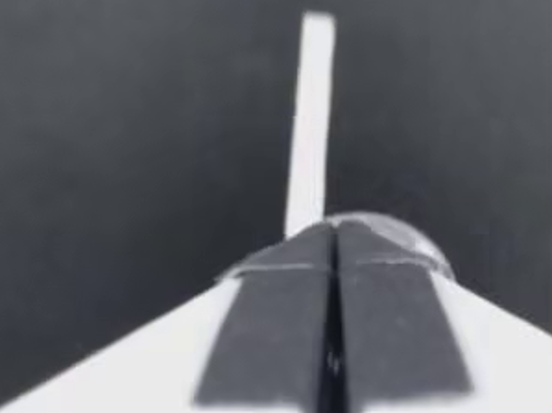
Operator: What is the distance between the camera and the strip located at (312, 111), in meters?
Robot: 0.329 meters
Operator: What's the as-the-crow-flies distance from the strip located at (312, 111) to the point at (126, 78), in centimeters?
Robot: 5.3 centimeters
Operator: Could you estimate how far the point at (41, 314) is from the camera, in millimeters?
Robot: 299 millimeters
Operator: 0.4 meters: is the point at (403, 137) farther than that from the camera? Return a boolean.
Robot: false
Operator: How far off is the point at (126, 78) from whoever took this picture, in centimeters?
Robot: 33.4 centimeters
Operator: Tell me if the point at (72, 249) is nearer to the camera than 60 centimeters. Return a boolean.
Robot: true
